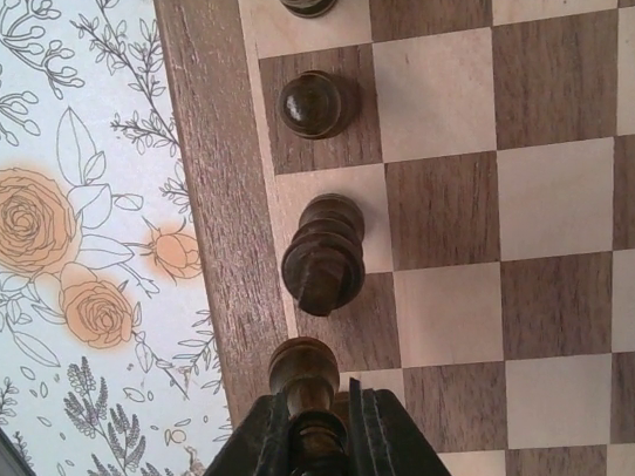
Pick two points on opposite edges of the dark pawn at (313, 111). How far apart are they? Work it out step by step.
Physical size ≈ 1.4 cm
Edge pixels: (301, 137), (332, 75)
Size in pixels = √((332 - 301)² + (137 - 75)²) = 69 px
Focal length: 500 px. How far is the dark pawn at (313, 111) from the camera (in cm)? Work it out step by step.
Distance = focal length × physical size / size in pixels = 500 × 1.4 / 69 = 10.1 cm
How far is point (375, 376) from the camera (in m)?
0.15
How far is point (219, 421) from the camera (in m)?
0.19
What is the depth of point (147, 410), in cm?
19.1
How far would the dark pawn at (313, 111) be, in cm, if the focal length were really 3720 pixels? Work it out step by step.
Distance = focal length × physical size / size in pixels = 3720 × 1.4 / 69 = 75.5 cm
